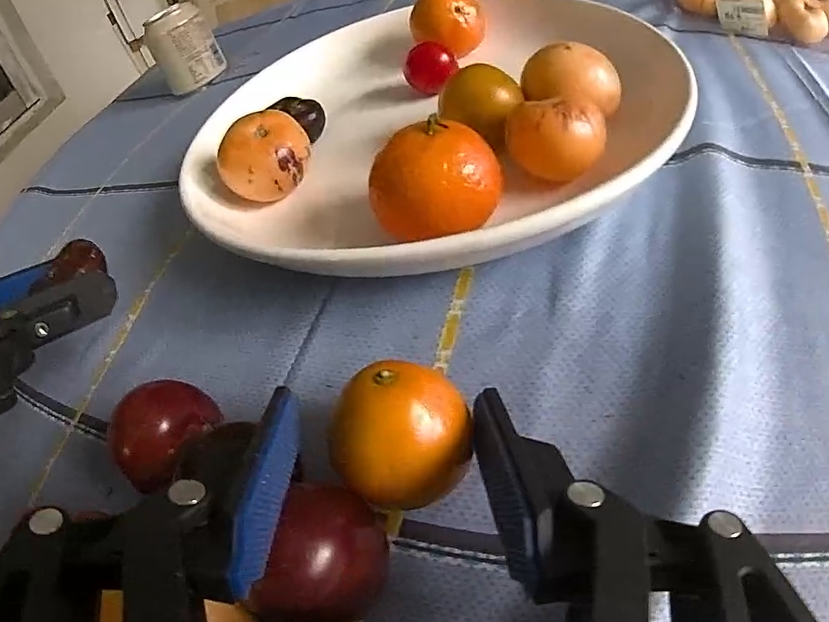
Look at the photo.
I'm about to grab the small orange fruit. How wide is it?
1.3 in
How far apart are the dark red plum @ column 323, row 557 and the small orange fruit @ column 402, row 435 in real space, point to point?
1.3 in
